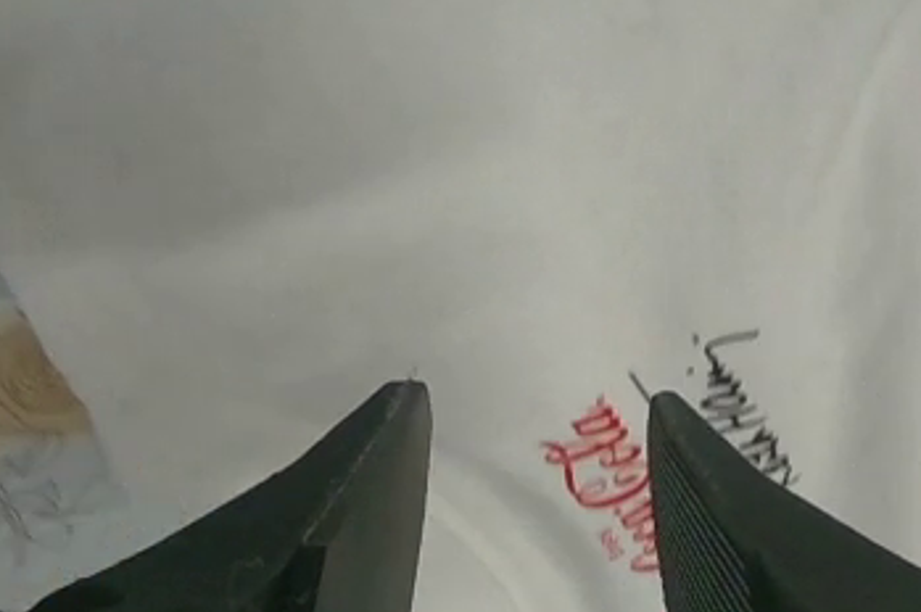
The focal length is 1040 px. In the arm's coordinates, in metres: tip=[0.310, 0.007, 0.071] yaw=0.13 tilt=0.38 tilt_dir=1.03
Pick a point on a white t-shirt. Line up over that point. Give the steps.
White t-shirt: pixel (866, 32)
Spot straight below the gripper: (460, 213)
Error right in the image ≈ 0.079 m
Error up in the image ≈ 0.030 m
Image right, in the arm's axes = (cos(yaw), sin(yaw)) = (cos(0.13), sin(0.13)) = (0.992, 0.130)
Image up, in the arm's axes = (-sin(yaw), cos(yaw)) = (-0.130, 0.992)
Move = error right × image right + error up × image up = 0.079 × (0.992, 0.130) + 0.030 × (-0.130, 0.992) = (0.074, 0.040) m
Goal = tip + move = (0.310, 0.007) + (0.074, 0.040) = (0.384, 0.047) m
Distance to move = √(0.074² + 0.040²) = 0.084 m
Lined up before the move (within 0.02 m)? 0.084 ≥ 0.02, so no
